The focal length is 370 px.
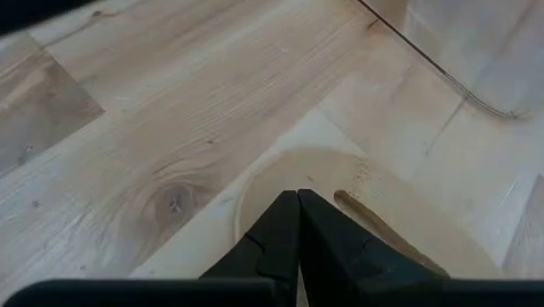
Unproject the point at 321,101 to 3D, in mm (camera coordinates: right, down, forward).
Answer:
(19, -20, 139)

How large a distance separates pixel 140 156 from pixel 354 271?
0.074 m

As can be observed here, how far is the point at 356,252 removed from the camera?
0.068 m

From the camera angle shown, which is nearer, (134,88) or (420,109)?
(134,88)

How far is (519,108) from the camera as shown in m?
0.170

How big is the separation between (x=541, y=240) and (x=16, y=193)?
177 millimetres

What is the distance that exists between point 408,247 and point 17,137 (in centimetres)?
12.5

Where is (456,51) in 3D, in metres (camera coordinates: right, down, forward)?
(0.088, -0.049, 0.176)

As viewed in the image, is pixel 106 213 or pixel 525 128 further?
pixel 525 128

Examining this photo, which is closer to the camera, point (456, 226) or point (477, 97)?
point (456, 226)

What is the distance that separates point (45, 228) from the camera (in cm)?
9.4

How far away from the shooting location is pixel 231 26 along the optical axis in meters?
0.141

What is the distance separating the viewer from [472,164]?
0.146 meters

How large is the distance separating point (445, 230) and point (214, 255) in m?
0.082

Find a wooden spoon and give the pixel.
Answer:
(353, 192)

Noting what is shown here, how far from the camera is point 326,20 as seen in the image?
0.158m

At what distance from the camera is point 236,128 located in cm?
12.3

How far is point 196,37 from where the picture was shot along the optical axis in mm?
134
